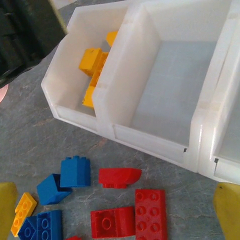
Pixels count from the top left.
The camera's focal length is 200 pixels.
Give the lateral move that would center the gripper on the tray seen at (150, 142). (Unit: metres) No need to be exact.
Right 0.04 metres.

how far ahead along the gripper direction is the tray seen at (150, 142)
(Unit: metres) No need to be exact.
About 0.12 metres.

